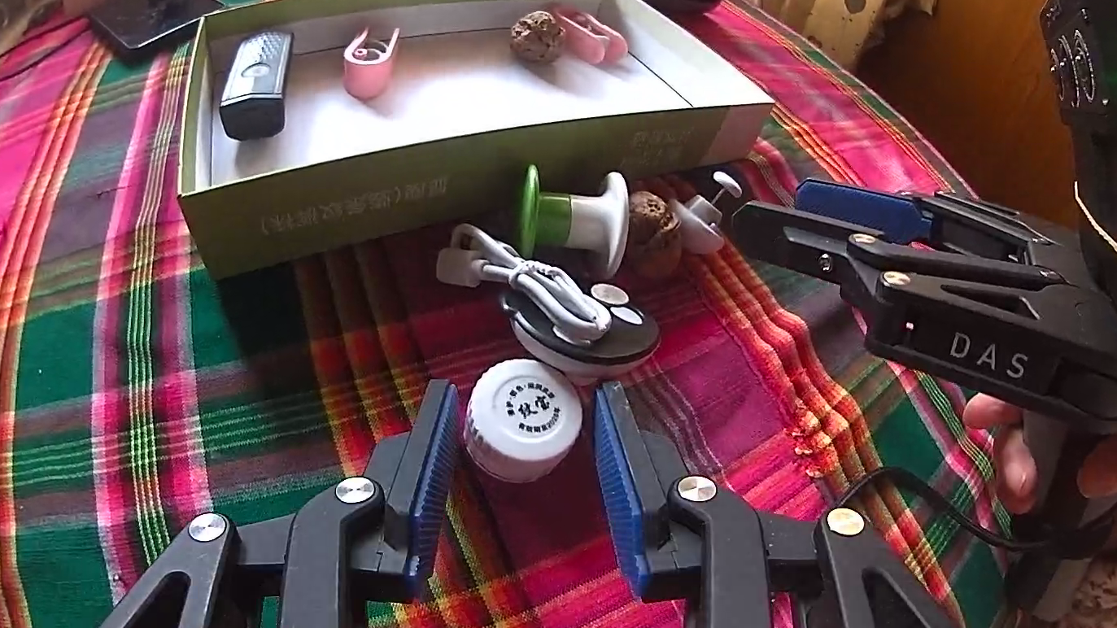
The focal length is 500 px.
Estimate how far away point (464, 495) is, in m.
0.115
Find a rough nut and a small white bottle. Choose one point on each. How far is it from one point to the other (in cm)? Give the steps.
Rough nut: at (538, 36), depth ≈ 23.5 cm
Small white bottle: at (521, 422), depth ≈ 11.1 cm
Difference in the image plane ≈ 15.3 cm
Depth difference = 23.5 - 11.1 = 12.4 cm
Total distance = √(difference in the image plane² + depth difference²) = √(15.3² + 12.4²) = 19.7 cm
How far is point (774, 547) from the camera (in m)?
0.064
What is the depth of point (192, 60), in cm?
15.7
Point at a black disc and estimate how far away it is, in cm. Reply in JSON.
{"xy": [589, 333], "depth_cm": 11.8}
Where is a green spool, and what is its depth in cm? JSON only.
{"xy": [573, 215], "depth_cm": 15.1}
